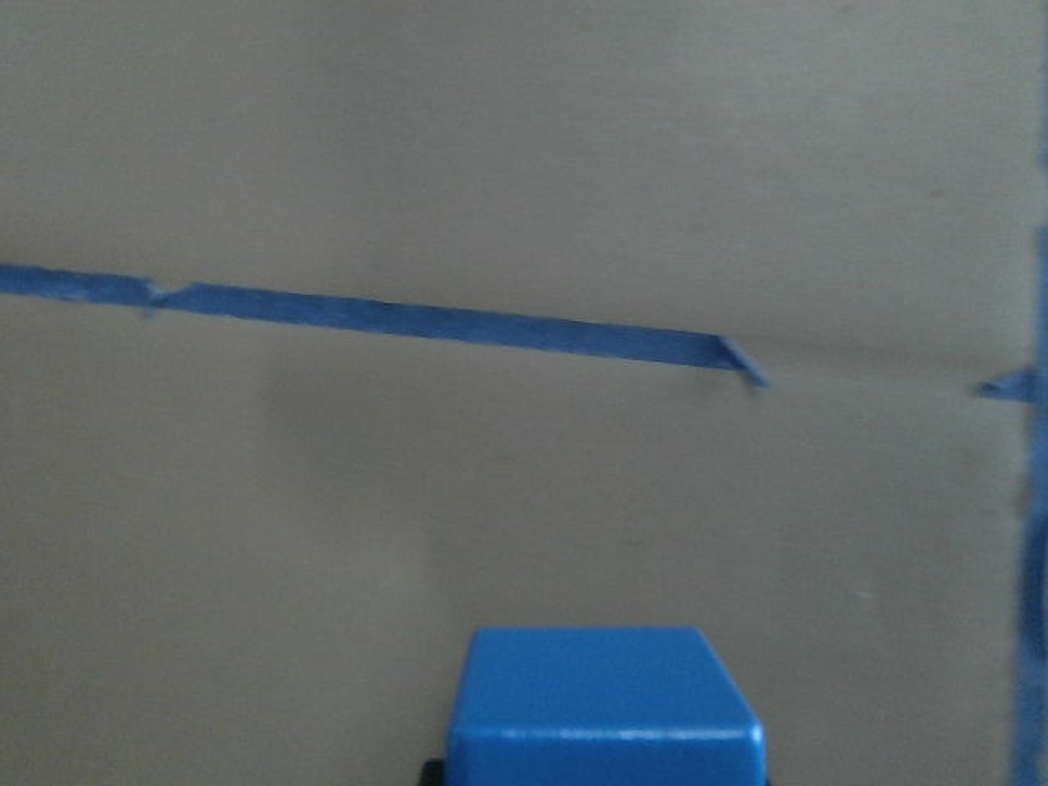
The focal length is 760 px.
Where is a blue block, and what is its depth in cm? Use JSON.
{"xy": [601, 732], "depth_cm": 12.7}
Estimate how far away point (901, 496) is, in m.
0.214
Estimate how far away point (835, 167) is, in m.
0.220
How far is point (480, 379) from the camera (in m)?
0.228
